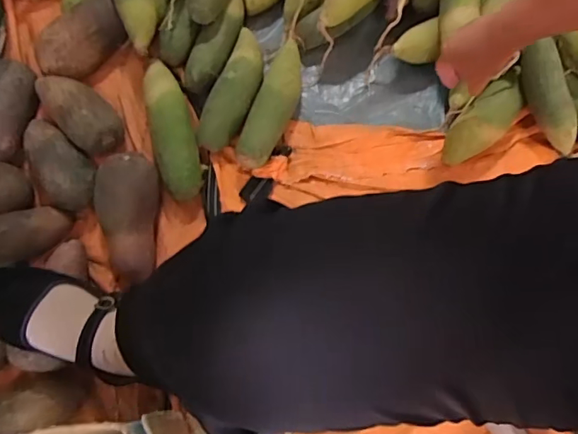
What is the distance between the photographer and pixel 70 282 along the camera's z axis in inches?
21.88

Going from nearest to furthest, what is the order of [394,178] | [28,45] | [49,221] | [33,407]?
[33,407], [49,221], [394,178], [28,45]

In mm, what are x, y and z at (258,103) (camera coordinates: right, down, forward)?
(-43, -160, 690)

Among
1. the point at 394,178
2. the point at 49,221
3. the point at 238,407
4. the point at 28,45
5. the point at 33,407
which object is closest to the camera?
the point at 238,407

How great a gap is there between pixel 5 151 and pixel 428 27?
627 mm

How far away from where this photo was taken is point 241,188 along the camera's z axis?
0.69 meters

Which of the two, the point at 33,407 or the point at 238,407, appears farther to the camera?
the point at 33,407

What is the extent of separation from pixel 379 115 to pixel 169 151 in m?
0.32

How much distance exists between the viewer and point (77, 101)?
26.05 inches

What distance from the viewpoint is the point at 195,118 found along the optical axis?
0.74 metres

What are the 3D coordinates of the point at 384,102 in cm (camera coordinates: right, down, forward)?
(14.6, -17.5, 74.8)

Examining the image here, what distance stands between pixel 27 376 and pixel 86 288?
0.13m

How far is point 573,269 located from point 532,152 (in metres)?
0.50

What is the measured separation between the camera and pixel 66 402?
557 millimetres

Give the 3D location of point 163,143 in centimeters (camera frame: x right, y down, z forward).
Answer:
(-16.4, -9.6, 64.5)

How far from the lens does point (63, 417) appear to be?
552 millimetres

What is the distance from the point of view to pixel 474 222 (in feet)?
0.92

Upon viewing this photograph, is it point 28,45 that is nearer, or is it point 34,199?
point 34,199

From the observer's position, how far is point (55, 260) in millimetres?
621

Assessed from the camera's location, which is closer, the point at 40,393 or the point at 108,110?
the point at 40,393

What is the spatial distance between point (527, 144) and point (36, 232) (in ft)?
2.27

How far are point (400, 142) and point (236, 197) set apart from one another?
0.25 meters

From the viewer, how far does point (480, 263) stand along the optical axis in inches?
10.35
